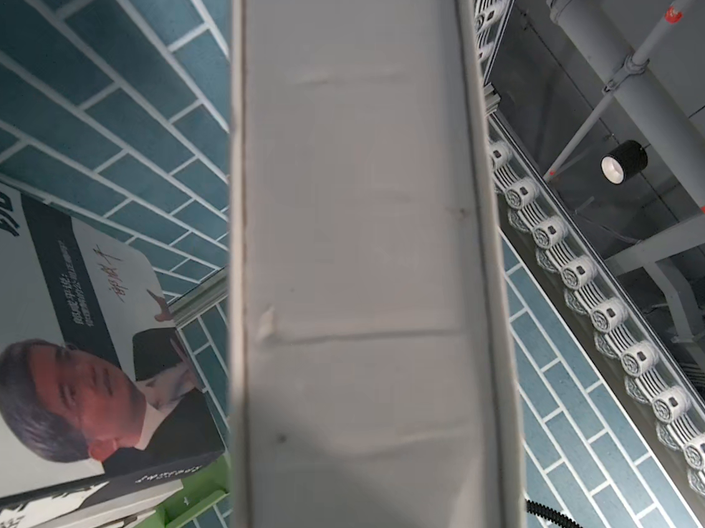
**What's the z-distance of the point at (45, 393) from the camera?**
~208 millimeters.

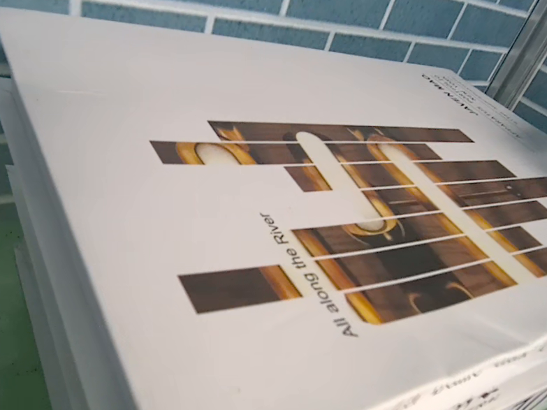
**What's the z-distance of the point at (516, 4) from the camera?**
~598 millimeters.

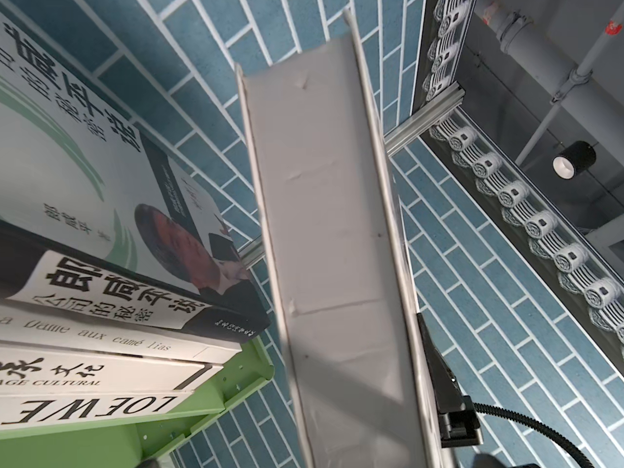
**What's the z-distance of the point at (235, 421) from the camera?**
~712 millimeters.

